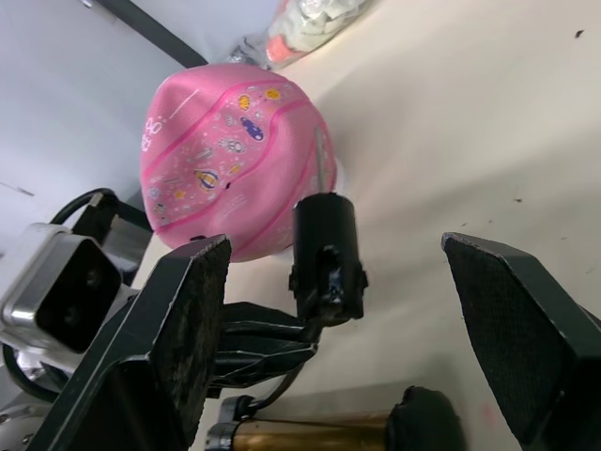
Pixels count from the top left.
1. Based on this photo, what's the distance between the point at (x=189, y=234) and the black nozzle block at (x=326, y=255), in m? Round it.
Estimated: 0.23 m.
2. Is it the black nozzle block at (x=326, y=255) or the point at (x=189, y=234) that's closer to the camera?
Should be the black nozzle block at (x=326, y=255).
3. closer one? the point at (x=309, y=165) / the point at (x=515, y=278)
The point at (x=515, y=278) is nearer.
